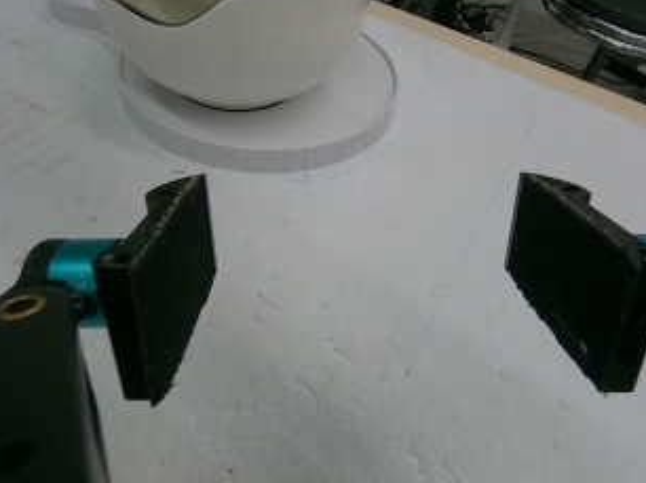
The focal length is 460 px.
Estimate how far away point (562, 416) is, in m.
0.169
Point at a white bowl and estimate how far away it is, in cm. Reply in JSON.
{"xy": [237, 39], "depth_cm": 18.7}
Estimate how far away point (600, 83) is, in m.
1.708
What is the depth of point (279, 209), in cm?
22.1
